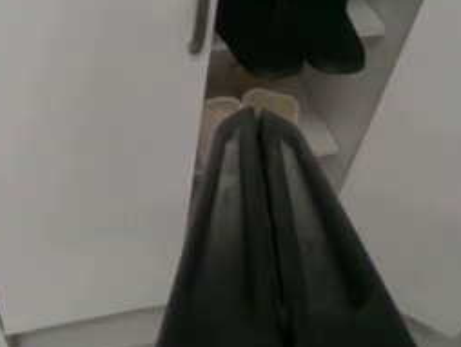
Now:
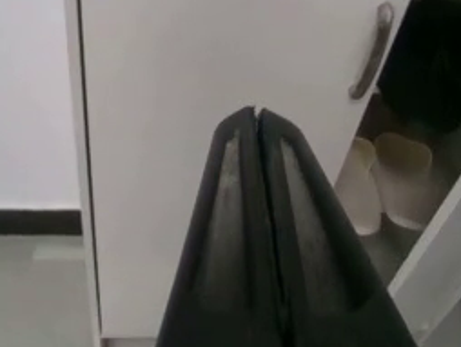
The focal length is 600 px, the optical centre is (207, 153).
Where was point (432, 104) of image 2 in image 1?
[277, 52]
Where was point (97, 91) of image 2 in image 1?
out of view
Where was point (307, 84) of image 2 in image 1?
[146, 45]
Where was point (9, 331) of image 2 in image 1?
out of view
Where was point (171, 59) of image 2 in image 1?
[4, 36]
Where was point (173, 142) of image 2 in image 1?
[27, 121]
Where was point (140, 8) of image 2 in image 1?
out of view
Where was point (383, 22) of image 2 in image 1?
out of view
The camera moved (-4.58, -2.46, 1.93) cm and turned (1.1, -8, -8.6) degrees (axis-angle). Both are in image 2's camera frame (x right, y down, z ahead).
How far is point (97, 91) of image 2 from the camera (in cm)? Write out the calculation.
Same point in image 1: out of view, so can't triangulate
Depth by eye ≈ 44.9 cm
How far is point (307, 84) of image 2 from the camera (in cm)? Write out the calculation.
Same point in image 1: (146, 45)
Lens distortion: small
Corrected for the turn = (146, 45) rotated by (-1.1, 8, 8.6) degrees = (246, 56)
Shift in x = 246 - 307 = -61 px
Pixels from centre = 246 - 207 = 39 px
Depth = (focal length · move right - pixels from centre · move ahead) / shift = (600 · (-4.58) - 39 · 1.93) / (-61) = (-2748 - 75.27) / (-61) = -2823.27 / (-61) = 46.3 cm
